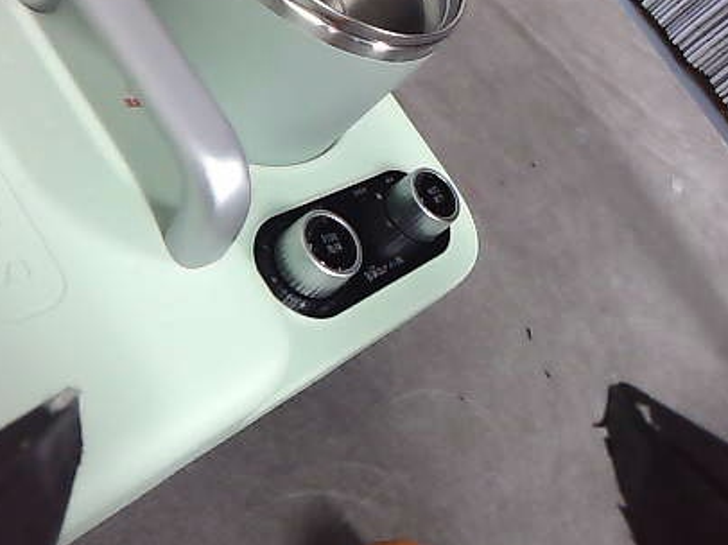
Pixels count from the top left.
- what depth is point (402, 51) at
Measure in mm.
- 318 millimeters
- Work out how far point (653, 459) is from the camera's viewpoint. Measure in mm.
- 106 millimeters
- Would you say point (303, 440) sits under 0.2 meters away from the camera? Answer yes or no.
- no
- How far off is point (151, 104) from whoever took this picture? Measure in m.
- 0.249 meters
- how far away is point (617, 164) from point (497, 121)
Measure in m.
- 0.148 meters
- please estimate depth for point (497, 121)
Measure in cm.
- 62.2 centimeters
